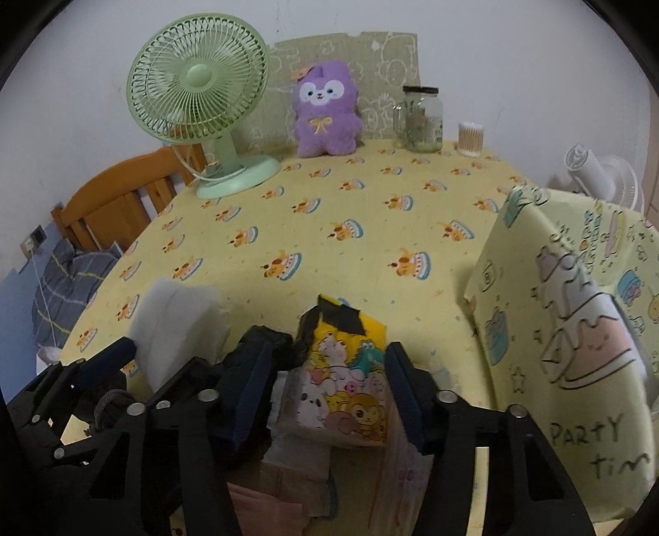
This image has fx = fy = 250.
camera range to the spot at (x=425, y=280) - 19 cm
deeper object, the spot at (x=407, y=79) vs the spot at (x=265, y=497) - The spot at (x=407, y=79)
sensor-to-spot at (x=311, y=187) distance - 35 cm
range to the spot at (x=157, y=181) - 57 cm
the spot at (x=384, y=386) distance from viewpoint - 12 cm
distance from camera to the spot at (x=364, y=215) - 28 cm
